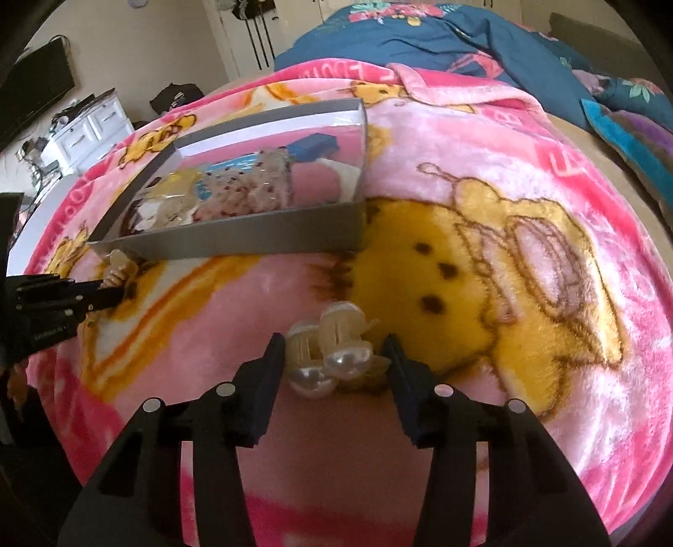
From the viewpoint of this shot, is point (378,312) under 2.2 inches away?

No

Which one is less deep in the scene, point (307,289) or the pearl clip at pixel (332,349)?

pearl clip at pixel (332,349)

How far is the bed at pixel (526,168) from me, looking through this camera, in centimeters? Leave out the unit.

19.0

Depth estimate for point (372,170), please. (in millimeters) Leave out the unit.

219

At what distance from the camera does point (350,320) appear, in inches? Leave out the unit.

4.2

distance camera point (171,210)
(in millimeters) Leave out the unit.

193

